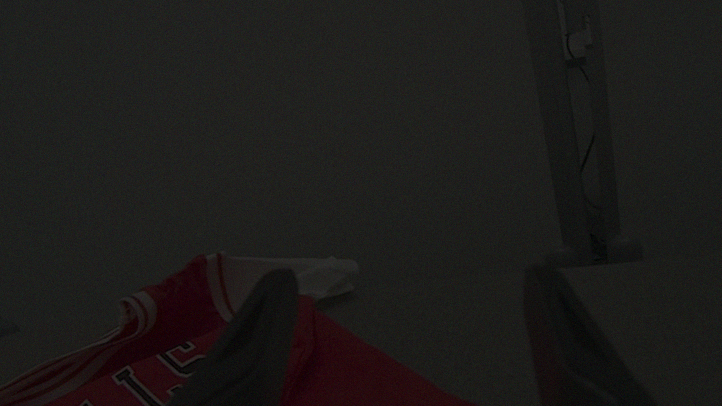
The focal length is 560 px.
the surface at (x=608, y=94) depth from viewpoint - 59.2 cm
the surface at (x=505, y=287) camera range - 39.4 cm
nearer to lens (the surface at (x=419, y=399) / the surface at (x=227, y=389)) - the surface at (x=227, y=389)
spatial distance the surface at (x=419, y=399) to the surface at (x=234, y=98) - 52.2 cm
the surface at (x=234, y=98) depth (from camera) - 71.4 cm
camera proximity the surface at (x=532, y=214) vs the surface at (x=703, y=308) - the surface at (x=703, y=308)
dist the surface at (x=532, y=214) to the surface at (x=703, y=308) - 36.7 cm
